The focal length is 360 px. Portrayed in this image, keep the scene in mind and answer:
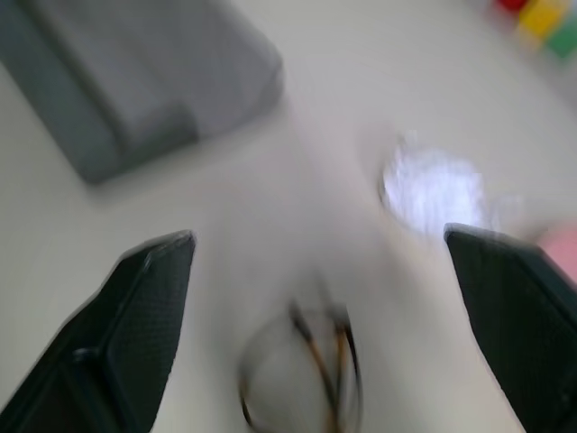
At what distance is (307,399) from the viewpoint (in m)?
0.153

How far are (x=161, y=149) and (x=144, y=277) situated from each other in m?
0.120

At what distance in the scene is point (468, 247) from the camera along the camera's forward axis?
0.295ft

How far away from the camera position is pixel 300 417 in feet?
0.489

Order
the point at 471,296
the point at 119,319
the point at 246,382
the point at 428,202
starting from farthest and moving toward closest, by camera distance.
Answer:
the point at 428,202 → the point at 246,382 → the point at 471,296 → the point at 119,319

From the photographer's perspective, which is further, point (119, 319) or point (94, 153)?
point (94, 153)

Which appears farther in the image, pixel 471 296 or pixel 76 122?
pixel 76 122

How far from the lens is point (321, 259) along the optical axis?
187 mm

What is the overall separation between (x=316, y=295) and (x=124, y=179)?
109 millimetres

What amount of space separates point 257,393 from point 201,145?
0.420 ft

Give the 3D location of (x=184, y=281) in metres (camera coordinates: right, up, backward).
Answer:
(-0.026, -0.017, -0.092)

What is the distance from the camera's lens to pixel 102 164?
154mm

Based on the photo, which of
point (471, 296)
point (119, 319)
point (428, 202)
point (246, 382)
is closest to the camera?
point (119, 319)

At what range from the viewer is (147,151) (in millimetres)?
167

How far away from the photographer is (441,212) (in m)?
0.215

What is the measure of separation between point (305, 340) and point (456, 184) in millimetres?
142

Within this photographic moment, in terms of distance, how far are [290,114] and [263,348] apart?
0.483 ft

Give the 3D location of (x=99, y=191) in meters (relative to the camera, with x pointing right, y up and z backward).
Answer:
(-0.086, 0.011, -0.166)

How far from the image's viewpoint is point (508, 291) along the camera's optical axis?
0.237ft

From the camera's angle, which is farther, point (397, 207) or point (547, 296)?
point (397, 207)

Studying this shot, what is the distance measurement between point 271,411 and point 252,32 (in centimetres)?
24.5

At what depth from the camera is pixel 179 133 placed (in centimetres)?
18.2

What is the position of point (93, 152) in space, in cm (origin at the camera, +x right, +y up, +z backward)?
(-8.1, 2.7, -15.1)
